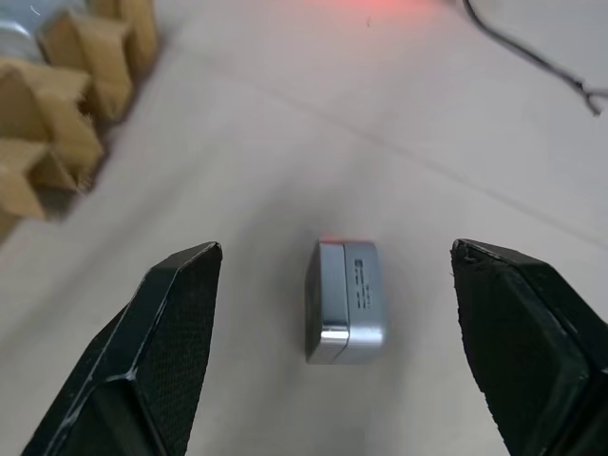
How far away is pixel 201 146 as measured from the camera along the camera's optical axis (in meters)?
0.21

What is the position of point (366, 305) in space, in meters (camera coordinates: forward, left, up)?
(0.140, -0.026, -0.030)

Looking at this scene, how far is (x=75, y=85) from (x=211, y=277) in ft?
0.45

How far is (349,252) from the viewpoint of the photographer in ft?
0.50

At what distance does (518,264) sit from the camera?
7.4cm

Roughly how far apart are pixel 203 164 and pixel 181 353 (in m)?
0.15

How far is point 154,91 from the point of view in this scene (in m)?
0.23

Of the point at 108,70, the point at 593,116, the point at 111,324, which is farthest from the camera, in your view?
the point at 593,116

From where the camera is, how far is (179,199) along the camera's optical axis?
190 mm

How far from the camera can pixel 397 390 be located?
0.492 feet

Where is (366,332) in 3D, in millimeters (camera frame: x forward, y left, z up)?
(136, -25, -39)

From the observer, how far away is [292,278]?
0.18 metres

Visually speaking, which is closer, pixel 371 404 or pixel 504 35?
pixel 371 404

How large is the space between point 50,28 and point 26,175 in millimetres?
82

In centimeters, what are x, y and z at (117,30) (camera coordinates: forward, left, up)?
(19.4, 9.4, 10.2)

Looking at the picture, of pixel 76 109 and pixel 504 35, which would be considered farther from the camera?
pixel 504 35

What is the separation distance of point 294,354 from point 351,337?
34mm

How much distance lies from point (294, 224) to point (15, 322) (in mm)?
128

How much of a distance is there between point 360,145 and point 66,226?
17.0cm

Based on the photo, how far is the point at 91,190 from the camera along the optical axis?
185 millimetres

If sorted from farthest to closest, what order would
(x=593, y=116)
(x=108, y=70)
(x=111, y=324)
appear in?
(x=593, y=116)
(x=108, y=70)
(x=111, y=324)

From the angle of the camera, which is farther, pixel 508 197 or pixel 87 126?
pixel 508 197

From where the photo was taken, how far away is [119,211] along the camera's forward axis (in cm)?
18.1
